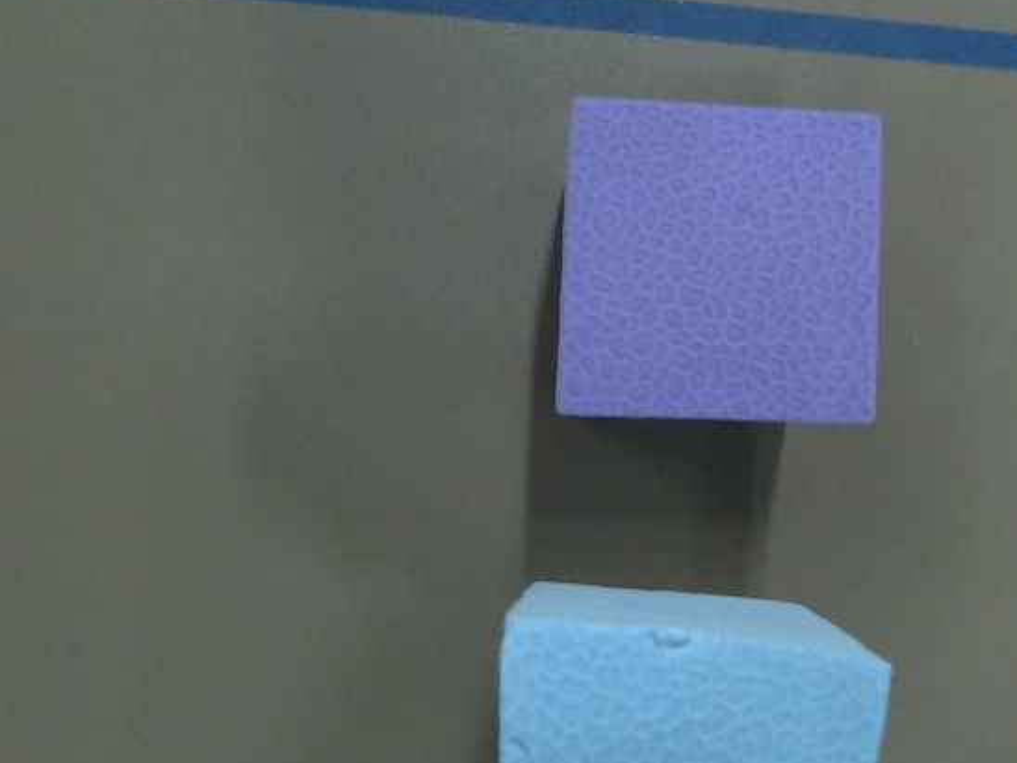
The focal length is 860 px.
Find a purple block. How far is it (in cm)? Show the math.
Position in the image: (719, 257)
Endpoints: (563, 256), (876, 266)
Span in pixels = sqrt((876 - 563)^2 + (266 - 256)^2) = 313 px
Actual span: about 6.0 cm
Depth = focal length * actual span / span in pixels = 860 * 6.0 / 313 = 16.5 cm
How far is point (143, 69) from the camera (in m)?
0.217
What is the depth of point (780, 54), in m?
0.228
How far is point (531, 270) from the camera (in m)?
0.222
